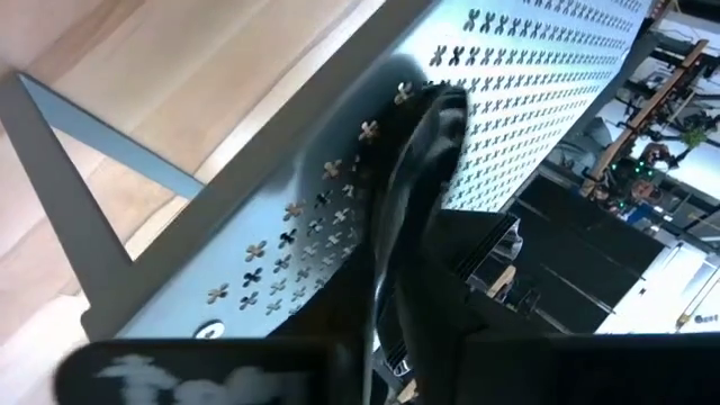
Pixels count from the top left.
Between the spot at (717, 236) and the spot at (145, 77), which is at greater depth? the spot at (717, 236)
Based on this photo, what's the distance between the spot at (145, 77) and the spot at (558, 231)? 4.10m
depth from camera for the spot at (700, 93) 2.63m
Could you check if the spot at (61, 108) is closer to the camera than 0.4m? yep
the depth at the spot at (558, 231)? 3.67m
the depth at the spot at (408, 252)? 0.10m
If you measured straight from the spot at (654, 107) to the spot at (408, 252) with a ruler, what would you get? 3.40m
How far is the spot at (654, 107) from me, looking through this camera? 2.64m
